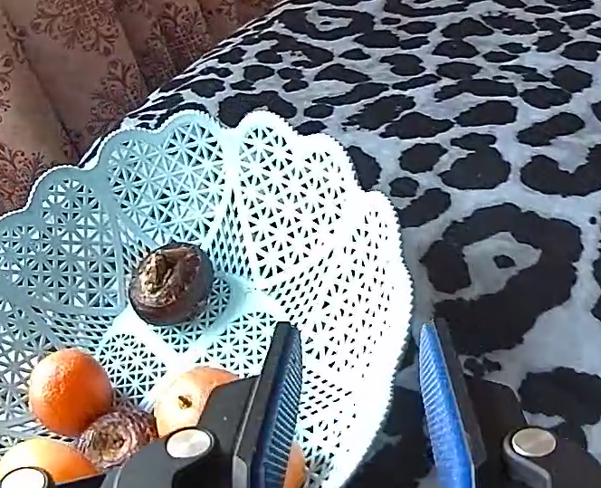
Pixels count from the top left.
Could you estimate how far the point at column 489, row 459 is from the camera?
7.6 cm
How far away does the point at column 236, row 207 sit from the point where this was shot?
27.2 cm
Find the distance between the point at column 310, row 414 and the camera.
20.9 cm
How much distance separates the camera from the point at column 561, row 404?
18.6 cm
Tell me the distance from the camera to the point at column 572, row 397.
18.6 cm
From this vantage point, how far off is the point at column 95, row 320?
27.5 cm
